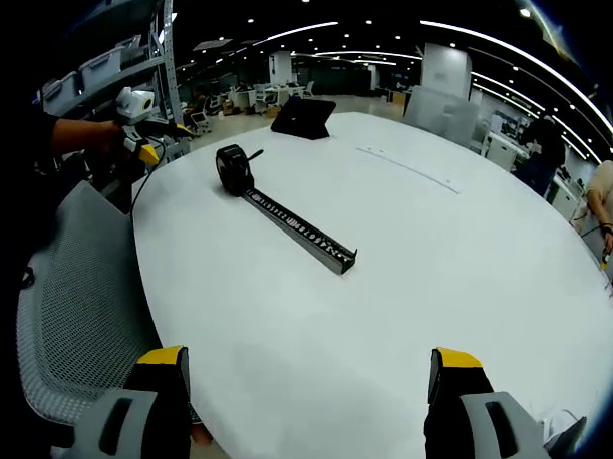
<question>Which is nearer to the camera, would you say: the surface at column 418, row 302 or the surface at column 213, row 138? Return JSON.</question>
<answer>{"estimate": "surface at column 418, row 302"}</answer>
<question>i need the depth for the surface at column 191, row 288
Measure in cm. Return JSON.</question>
<answer>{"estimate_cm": 23.0}</answer>
<question>Say the depth of the surface at column 428, row 188. Measure in cm. Return JSON.</question>
<answer>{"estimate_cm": 38.7}</answer>
<question>Please tell me the depth of the surface at column 237, row 233 as seen from the camera. Measure in cm. Return JSON.</question>
<answer>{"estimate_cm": 30.2}</answer>
<question>Could you tell me how far apart the surface at column 237, row 233 and the surface at column 418, row 302 really are? Measure in cm. Return JSON.</question>
<answer>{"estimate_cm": 26.0}</answer>
